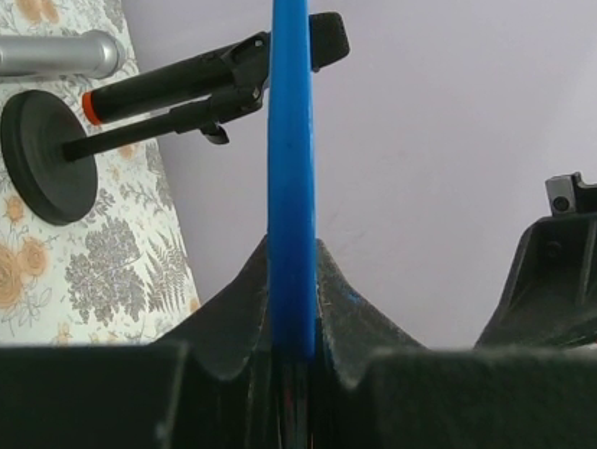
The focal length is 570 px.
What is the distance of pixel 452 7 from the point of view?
28.95 inches

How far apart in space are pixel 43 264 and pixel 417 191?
490mm

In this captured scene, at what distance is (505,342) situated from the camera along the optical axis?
0.529 ft

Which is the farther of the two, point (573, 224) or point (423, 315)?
point (423, 315)

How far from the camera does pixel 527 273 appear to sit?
197 millimetres

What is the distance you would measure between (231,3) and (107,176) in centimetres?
33.9

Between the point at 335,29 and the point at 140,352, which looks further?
the point at 335,29

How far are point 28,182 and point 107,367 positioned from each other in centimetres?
43.7

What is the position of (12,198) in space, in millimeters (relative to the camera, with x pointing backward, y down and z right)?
(-417, -19, -212)

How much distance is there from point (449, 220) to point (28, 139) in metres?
0.533

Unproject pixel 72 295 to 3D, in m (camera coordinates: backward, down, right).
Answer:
(-0.468, 0.057, -0.184)

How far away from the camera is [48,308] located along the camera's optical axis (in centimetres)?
43.0

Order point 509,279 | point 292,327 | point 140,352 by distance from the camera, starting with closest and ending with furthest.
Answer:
point 140,352 < point 292,327 < point 509,279

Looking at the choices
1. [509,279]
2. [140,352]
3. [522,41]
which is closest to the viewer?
[140,352]

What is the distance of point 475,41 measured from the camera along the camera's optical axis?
0.736 metres

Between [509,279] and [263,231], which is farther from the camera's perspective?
[263,231]

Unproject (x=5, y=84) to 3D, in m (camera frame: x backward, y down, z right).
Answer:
(-0.439, -0.111, -0.233)

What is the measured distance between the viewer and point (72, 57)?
493mm

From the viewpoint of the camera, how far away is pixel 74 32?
58.2 centimetres

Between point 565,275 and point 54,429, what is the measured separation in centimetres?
19.6

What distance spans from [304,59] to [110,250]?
0.486m

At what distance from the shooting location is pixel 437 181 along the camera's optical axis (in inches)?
29.90

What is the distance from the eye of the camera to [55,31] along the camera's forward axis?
542 mm
